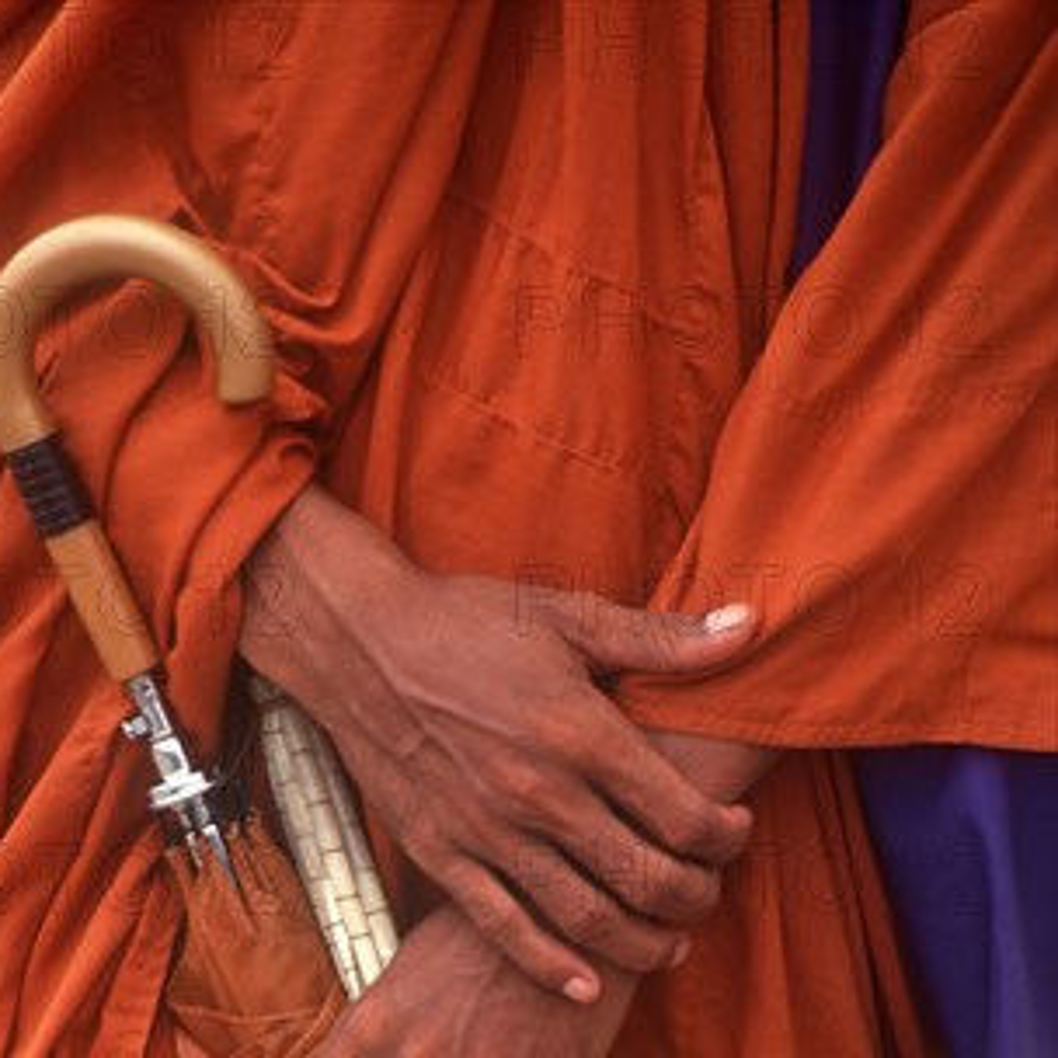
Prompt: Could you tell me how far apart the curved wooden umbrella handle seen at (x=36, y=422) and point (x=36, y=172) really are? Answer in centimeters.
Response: 9.3 cm.

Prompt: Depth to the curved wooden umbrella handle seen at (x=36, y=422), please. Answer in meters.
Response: 1.139 m.

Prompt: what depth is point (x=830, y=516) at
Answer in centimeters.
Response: 113.4 cm.

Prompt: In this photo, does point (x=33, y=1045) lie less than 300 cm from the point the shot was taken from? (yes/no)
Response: Yes.

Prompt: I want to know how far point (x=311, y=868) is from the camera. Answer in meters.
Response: 1.169 m.

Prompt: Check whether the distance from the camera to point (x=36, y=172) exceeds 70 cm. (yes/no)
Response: Yes.

